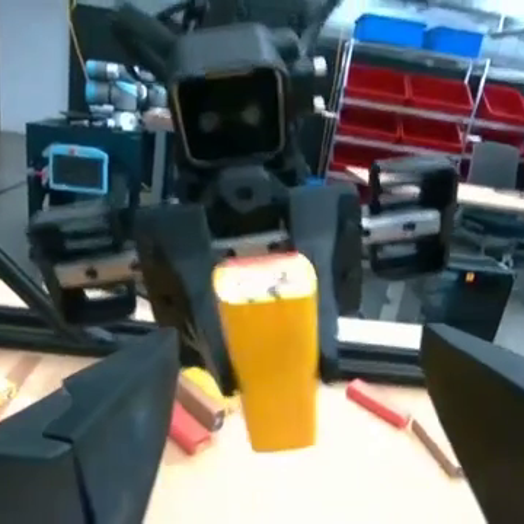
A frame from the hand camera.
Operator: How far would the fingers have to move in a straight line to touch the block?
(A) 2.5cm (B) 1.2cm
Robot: (B) 1.2cm
